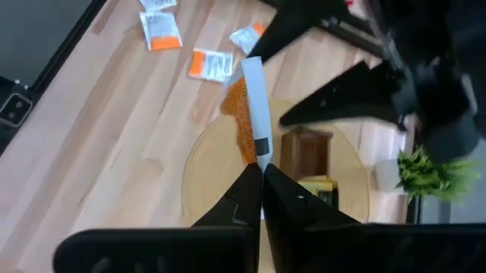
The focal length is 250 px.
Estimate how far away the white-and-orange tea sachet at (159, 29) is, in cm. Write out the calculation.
Actual span ~ 6.3 cm
Opposite edges: (144, 33), (176, 26)
Span in the image = sqrt((176 - 144)**2 + (33 - 26)**2) = 33 px
Distance from the camera = focal length * actual span / span in the image = 250 * 6.3 / 33 = 47.7 cm
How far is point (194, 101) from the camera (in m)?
0.465
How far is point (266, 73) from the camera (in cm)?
51.8
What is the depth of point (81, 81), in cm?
42.5
